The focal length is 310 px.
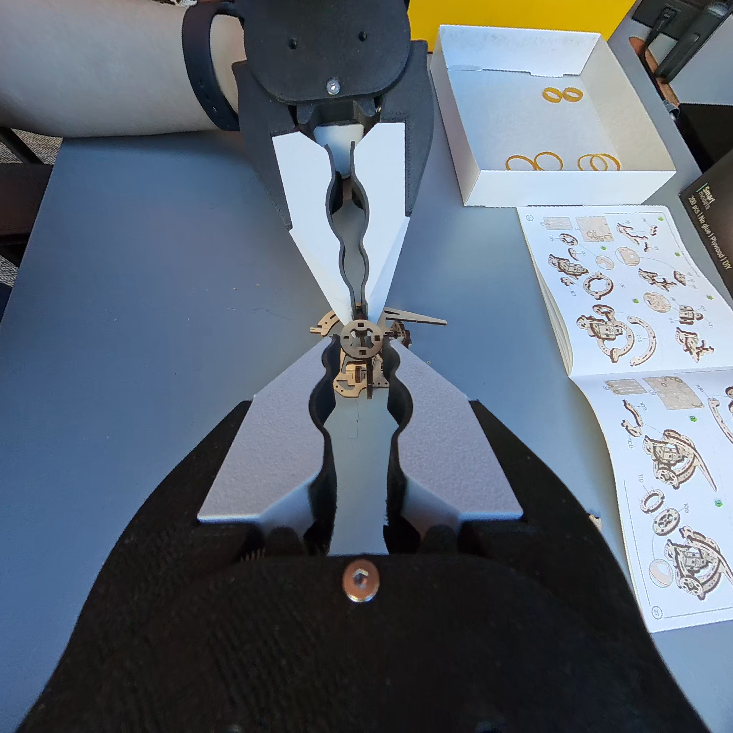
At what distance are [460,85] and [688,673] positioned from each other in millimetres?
484

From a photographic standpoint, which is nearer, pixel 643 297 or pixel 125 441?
pixel 125 441

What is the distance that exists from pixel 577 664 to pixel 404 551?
14.9cm

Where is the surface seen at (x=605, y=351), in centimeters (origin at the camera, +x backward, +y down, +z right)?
(-21.8, -1.1, 16.9)

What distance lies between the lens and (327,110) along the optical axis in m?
0.146

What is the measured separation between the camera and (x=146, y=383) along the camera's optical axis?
0.194 metres

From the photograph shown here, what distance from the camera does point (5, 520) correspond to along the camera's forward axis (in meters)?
0.164

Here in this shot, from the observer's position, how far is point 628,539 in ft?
0.600

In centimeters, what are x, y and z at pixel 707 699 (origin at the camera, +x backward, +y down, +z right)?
(-16.4, 17.8, 18.2)

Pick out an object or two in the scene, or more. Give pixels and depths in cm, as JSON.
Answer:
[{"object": "open instruction booklet", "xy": [634, 357], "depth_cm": 22.0}, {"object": "white box", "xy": [456, 119], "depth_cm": 26.1}]

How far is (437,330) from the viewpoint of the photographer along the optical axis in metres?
0.223

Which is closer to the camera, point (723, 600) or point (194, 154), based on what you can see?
point (723, 600)

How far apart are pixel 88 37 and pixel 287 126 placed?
0.174 meters

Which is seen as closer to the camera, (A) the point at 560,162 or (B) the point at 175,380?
(B) the point at 175,380

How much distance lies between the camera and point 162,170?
0.249 m

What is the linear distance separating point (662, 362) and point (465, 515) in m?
0.255

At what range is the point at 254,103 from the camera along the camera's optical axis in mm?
141

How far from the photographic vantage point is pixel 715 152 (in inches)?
12.27
